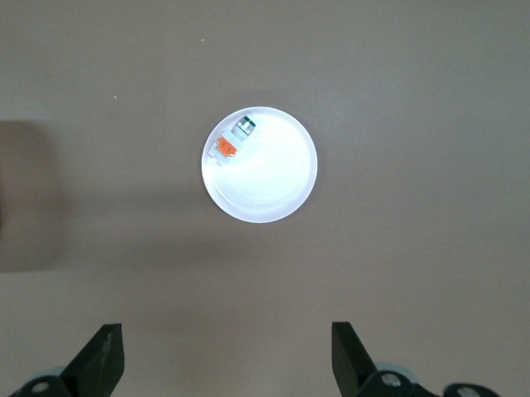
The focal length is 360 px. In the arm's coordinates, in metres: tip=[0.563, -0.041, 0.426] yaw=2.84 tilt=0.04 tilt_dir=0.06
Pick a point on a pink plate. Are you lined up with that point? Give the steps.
Pink plate: at (276, 184)
Where the gripper would land: (251, 202)
Offset right in the image ≈ 0.041 m
Offset up in the image ≈ 0.029 m
Image right, in the arm's axes = (cos(yaw), sin(yaw)) = (cos(2.84), sin(2.84)) = (-0.955, 0.297)
Image up, in the arm's axes = (-sin(yaw), cos(yaw)) = (-0.297, -0.955)
Move = offset right * image right + offset up * image up = 0.041 * (-0.955, 0.297) + 0.029 * (-0.297, -0.955) = (-0.048, -0.016) m
Target = tip + move = (0.563, -0.041) + (-0.048, -0.016) = (0.515, -0.057) m
Distance to move = sqrt((-0.048)^2 + (-0.016)^2) = 0.051 m
Lined up (within 0.02 m)? 0.051 >= 0.02, so no
